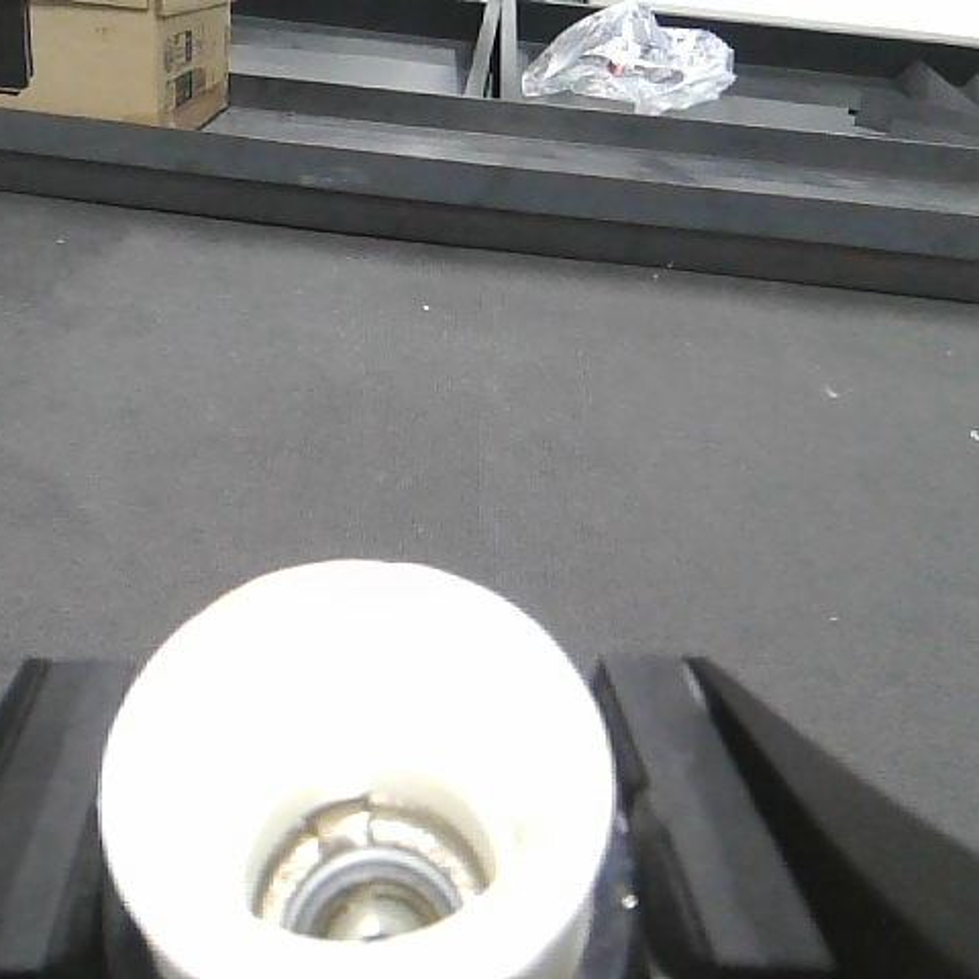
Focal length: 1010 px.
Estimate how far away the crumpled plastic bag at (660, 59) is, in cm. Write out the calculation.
Actual size ≈ 27.4 cm
Opposite edges: (548, 45), (736, 70)
Size in the image = sqrt((736 - 548)^2 + (70 - 45)^2) = 190 px
Depth = focal length * actual size / size in the image = 1010 * 27.4 / 190 = 145.7 cm
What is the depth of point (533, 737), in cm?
10.1
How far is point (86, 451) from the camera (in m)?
0.642
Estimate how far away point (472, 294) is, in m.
0.842
